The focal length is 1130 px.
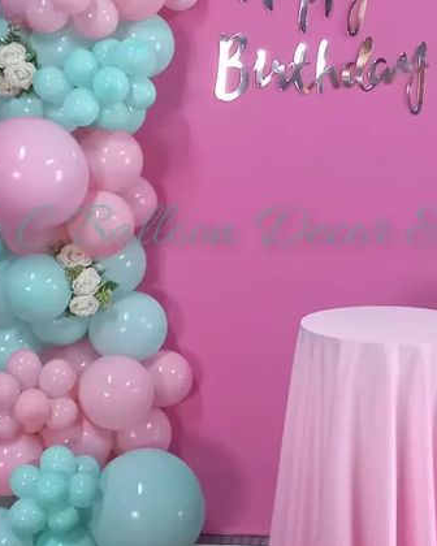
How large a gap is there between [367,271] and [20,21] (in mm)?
1134

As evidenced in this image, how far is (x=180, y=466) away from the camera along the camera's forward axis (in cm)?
285

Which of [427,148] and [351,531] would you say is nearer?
[351,531]

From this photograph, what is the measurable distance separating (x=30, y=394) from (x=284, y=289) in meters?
0.76

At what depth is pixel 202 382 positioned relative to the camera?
3.20 m

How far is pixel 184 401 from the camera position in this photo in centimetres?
322

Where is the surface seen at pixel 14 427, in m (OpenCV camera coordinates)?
(-0.51, 0.38, 2.86)

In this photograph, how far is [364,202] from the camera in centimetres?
307

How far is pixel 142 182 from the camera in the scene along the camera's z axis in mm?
2985

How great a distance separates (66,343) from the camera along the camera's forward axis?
9.60 ft

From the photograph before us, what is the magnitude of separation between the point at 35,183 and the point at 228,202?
69 cm

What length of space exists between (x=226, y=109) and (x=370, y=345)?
1.09 metres

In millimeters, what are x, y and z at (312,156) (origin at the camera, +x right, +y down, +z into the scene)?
(256, -316, 3059)

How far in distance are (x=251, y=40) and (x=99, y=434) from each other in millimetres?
1116

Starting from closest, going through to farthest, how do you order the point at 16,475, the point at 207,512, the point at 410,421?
1. the point at 410,421
2. the point at 16,475
3. the point at 207,512

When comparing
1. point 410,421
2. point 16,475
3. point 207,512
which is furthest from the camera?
point 207,512

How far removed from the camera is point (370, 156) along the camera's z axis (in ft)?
9.98

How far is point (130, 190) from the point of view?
2948mm

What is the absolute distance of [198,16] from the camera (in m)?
3.03

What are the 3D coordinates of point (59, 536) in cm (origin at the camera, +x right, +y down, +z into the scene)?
(-39, 64, 280)

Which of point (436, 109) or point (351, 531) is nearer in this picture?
point (351, 531)

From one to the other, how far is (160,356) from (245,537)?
60cm

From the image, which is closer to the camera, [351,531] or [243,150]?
[351,531]
